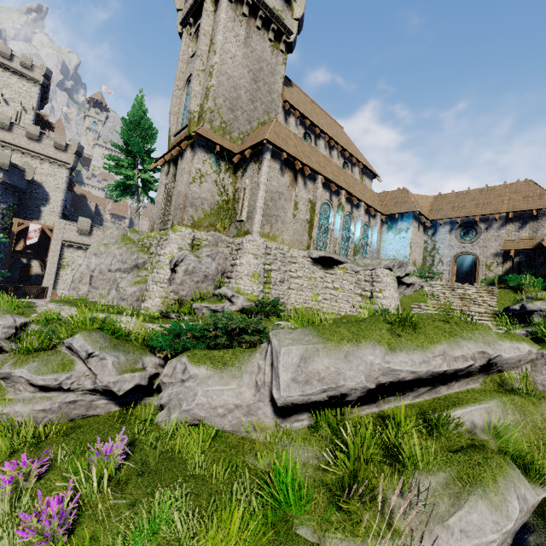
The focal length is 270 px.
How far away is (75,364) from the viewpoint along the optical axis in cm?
631

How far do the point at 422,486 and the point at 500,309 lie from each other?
1741cm

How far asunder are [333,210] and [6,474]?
68.2 ft

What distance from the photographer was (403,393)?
6465 mm

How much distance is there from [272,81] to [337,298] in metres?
17.0

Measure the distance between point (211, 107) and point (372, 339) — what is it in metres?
17.6

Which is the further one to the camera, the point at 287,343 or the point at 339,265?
the point at 339,265

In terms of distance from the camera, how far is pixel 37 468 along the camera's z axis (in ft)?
15.7

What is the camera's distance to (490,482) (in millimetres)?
4488

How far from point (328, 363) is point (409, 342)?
1.99m

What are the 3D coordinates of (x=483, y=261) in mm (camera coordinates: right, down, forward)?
(17356, -951, 22531)

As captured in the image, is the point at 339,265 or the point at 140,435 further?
the point at 339,265

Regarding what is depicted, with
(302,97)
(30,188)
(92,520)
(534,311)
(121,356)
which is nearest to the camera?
(92,520)

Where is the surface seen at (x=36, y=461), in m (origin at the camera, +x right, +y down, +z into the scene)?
(-4.00, 3.20, 4.62)

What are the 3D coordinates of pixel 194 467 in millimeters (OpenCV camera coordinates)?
(-1516, 3730, 5246)

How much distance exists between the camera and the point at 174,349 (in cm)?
762

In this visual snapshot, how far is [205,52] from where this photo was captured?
1816cm

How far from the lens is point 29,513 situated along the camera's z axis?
4.07 meters

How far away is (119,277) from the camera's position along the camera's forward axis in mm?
17062

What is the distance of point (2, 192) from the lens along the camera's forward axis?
112ft

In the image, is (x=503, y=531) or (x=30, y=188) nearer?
(x=503, y=531)

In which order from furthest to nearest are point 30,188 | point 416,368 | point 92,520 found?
point 30,188 → point 416,368 → point 92,520

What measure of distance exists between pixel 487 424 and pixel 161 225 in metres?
19.3
